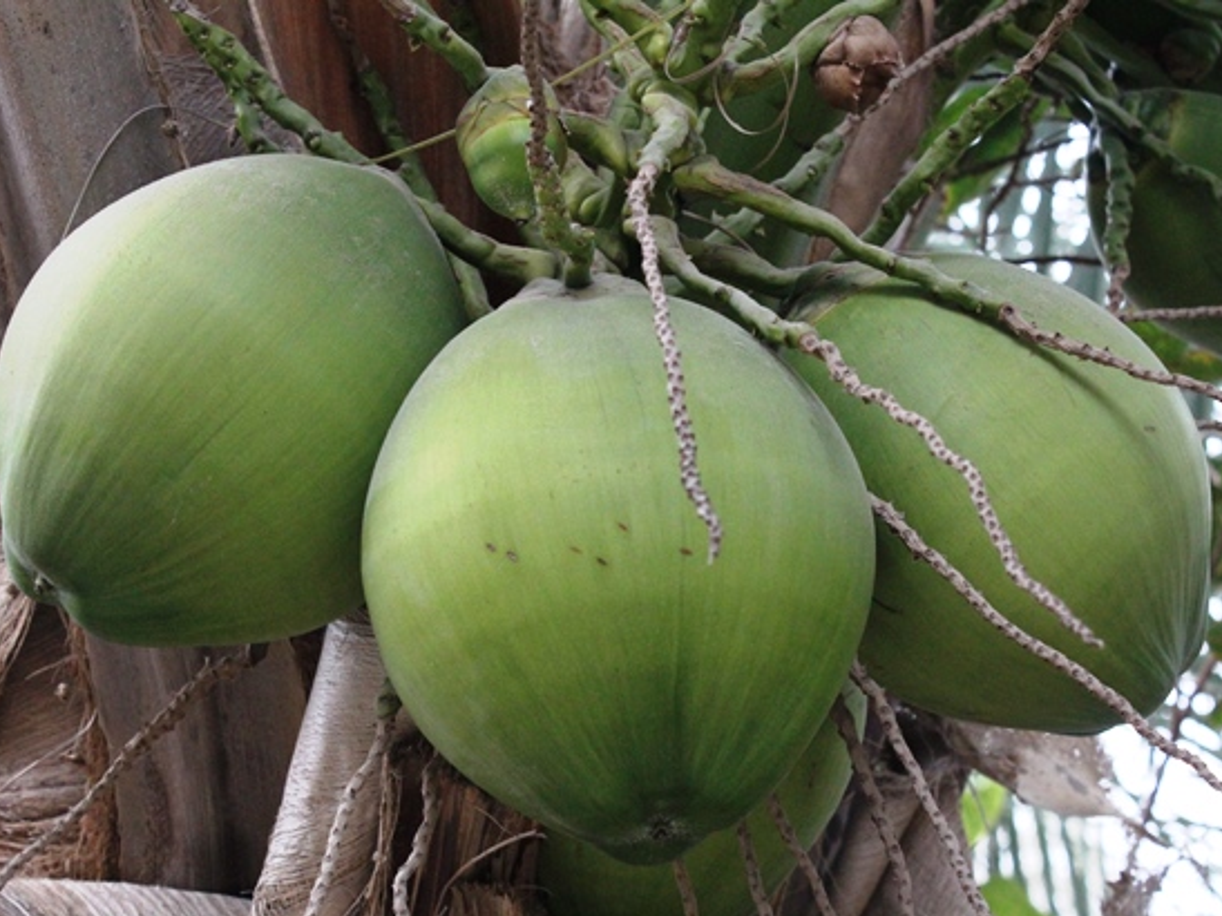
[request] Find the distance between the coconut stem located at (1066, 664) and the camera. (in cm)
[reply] 99.7 cm
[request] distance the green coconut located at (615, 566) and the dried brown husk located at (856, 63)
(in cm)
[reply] 31.4 cm
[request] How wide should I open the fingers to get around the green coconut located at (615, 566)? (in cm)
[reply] 19.2 cm
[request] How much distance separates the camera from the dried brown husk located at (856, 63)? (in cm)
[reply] 115.3 cm
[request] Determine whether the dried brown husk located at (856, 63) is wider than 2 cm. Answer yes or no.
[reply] yes
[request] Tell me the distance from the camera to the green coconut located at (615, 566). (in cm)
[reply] 95.3 cm
